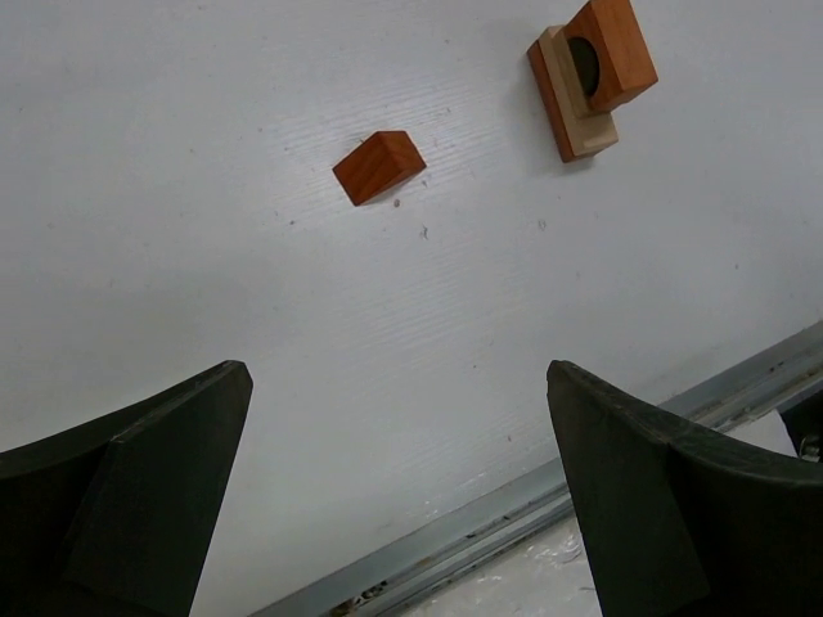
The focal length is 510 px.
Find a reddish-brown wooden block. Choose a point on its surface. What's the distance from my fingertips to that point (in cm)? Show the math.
Where the fingertips would meet: pixel (395, 370), depth: about 14.9 cm
Reddish-brown wooden block: pixel (387, 160), depth: about 30.9 cm
Ahead = object depth - fingertip depth = 30.9 - 14.9 = 16.0 cm
Right of the fingertips: about -1.1 cm
Down from the fingertips: about -11.2 cm
Distance = sqrt(ahead^2 + right^2 + down^2) = sqrt(16.0^2 + (-1.1)^2 + (-11.2)^2) = 19.6 cm
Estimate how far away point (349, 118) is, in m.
0.332
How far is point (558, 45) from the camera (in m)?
0.338
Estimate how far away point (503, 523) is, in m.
0.344
